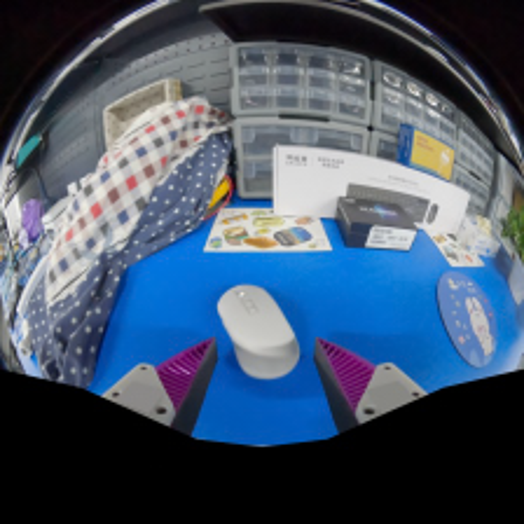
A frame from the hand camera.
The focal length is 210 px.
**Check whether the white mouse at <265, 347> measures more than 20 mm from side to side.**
Yes

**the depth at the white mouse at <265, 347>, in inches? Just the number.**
7.0

